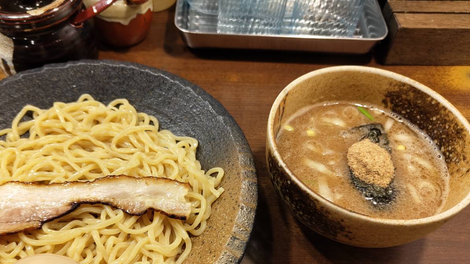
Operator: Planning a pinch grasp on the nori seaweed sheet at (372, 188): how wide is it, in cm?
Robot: about 2.7 cm
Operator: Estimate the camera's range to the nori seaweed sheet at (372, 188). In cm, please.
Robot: about 28.3 cm
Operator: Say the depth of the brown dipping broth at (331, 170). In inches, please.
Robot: about 11.7 in
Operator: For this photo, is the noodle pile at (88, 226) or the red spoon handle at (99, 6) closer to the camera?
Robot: the noodle pile
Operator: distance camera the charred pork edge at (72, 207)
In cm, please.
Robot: about 29.3 cm
